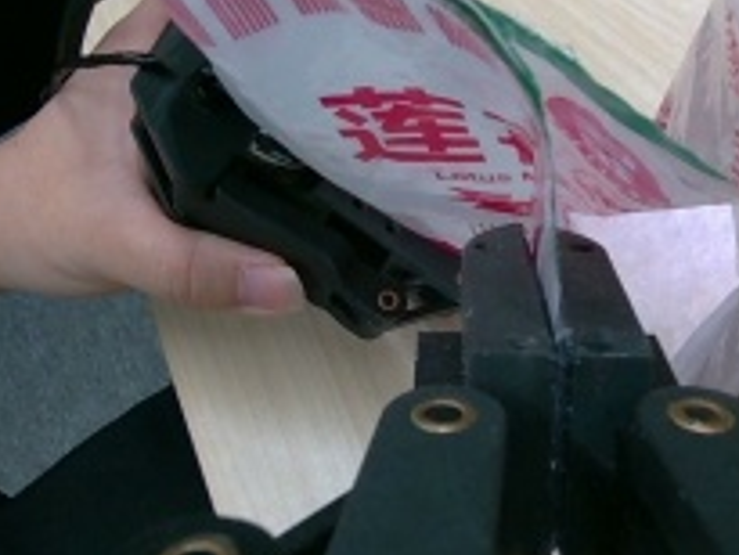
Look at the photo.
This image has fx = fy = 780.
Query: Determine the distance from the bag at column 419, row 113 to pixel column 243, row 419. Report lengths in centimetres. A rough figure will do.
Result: 16
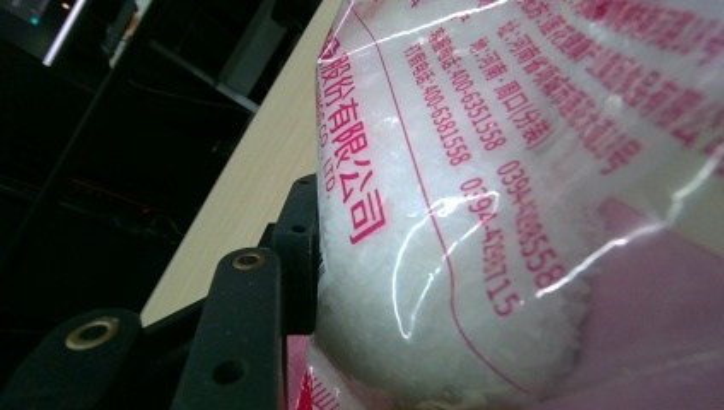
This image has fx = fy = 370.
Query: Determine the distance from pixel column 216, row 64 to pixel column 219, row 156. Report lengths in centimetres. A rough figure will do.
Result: 38
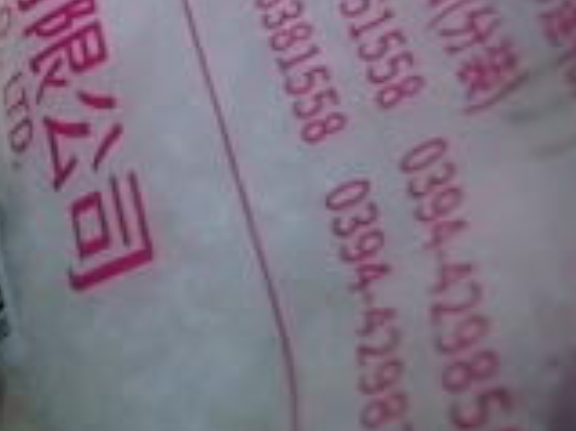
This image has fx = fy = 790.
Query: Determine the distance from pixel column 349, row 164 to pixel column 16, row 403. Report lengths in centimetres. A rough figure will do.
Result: 3
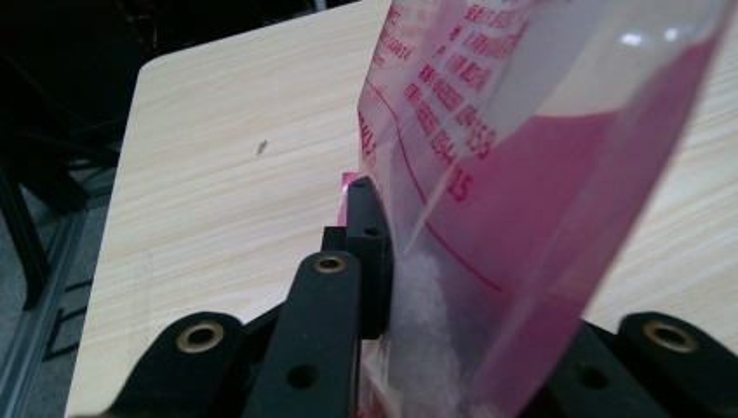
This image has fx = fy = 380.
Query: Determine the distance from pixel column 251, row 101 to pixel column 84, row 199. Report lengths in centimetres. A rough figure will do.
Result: 105
